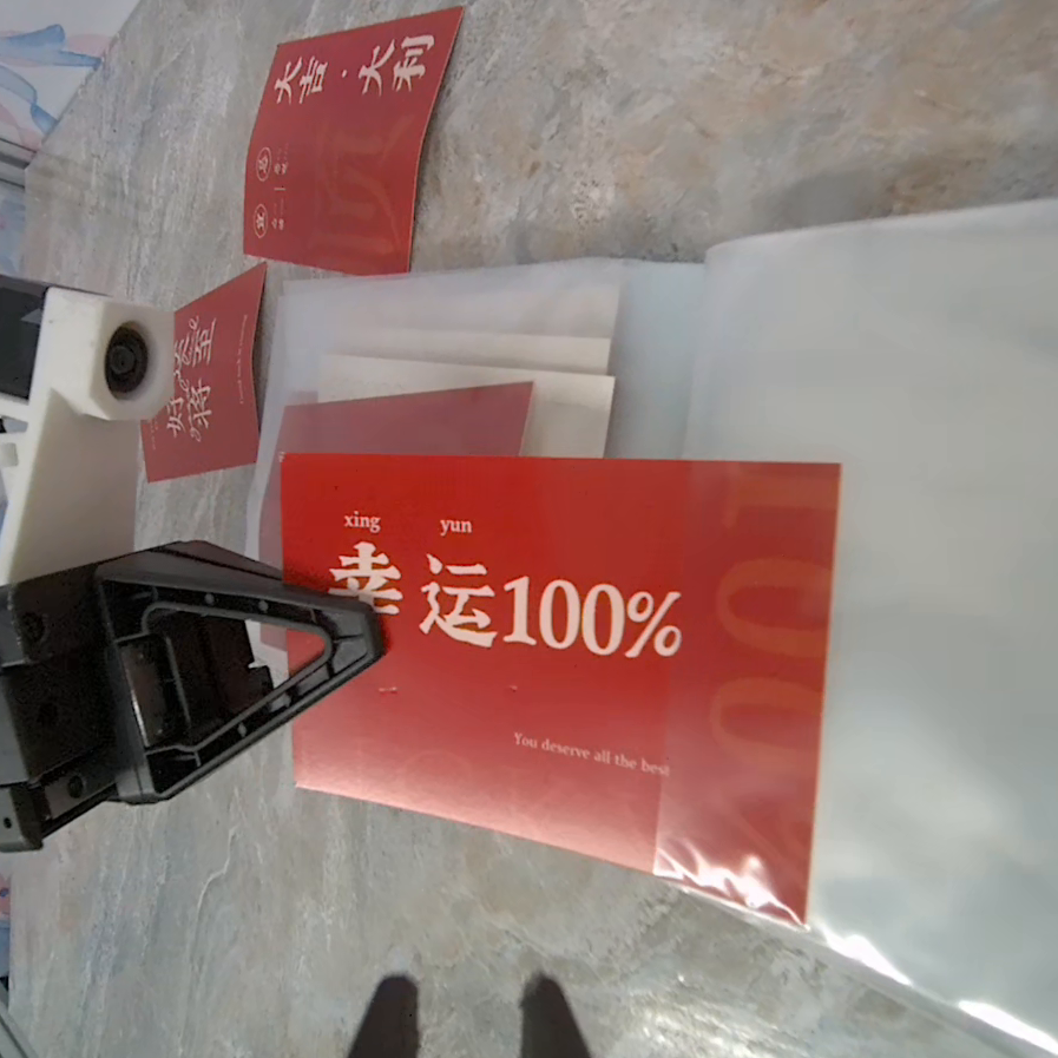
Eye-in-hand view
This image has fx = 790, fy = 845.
Is the red card located at 590,701 small enough across to fit a 20 cm opening? yes
